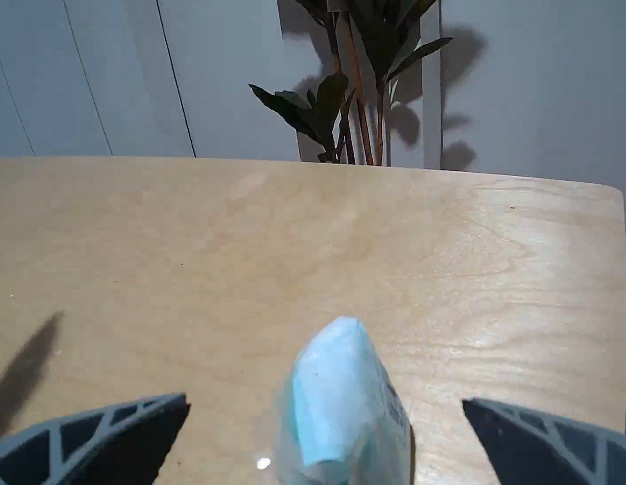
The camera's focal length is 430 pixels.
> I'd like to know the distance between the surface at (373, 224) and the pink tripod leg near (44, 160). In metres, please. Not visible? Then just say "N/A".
N/A
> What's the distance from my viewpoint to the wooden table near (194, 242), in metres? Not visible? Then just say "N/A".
The camera is separated from the wooden table near (194, 242) by 0.353 m.
